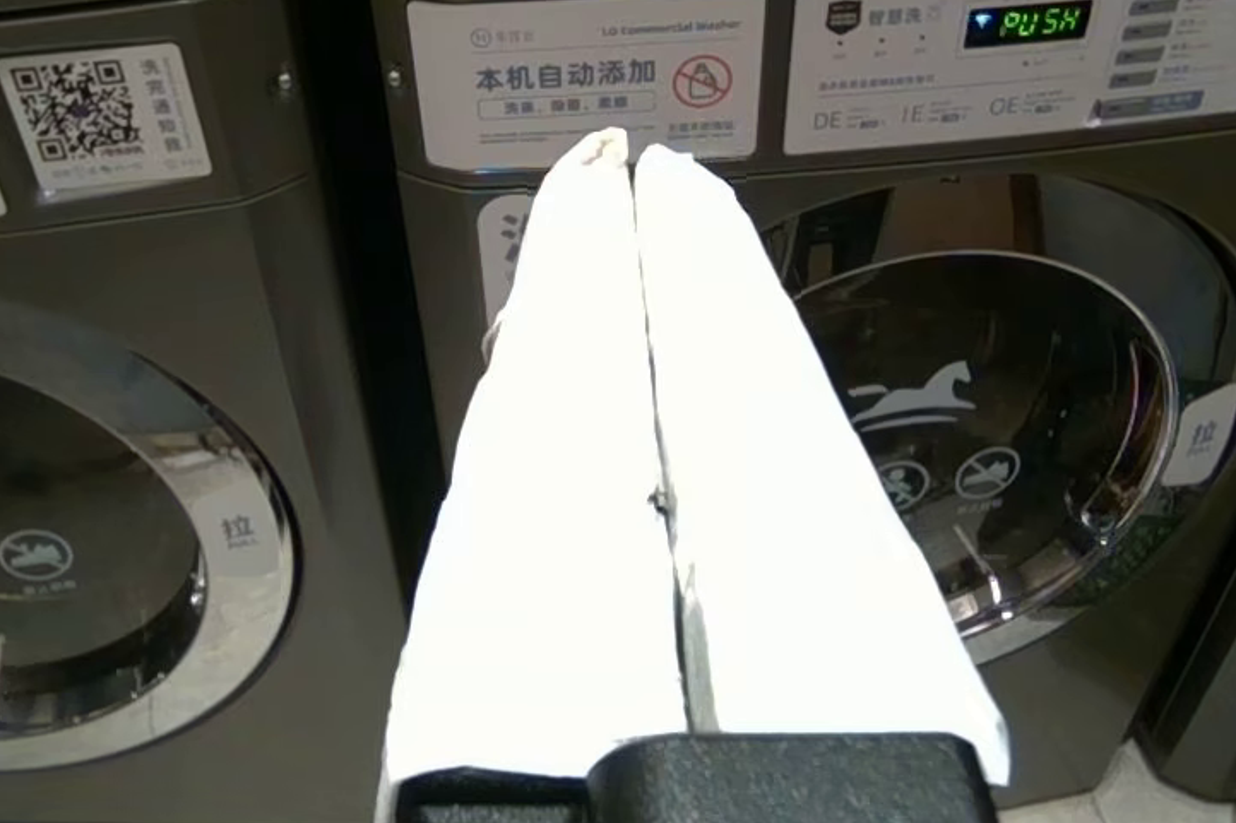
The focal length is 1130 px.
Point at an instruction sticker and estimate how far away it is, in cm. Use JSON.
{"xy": [538, 72], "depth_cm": 62.4}
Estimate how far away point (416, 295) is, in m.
0.749
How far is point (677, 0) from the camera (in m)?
0.598
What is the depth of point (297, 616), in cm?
91.7
